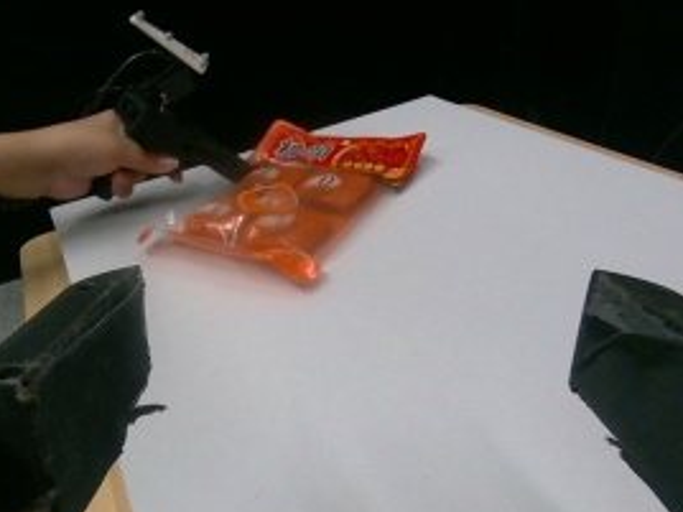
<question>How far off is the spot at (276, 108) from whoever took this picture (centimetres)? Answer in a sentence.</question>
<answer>I'd say 134 centimeters.</answer>
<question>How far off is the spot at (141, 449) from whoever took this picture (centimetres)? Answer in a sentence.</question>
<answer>I'd say 30 centimeters.</answer>
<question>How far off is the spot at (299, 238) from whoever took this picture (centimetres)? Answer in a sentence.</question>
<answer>I'd say 45 centimeters.</answer>
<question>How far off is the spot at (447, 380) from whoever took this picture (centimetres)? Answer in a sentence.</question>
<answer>I'd say 33 centimeters.</answer>
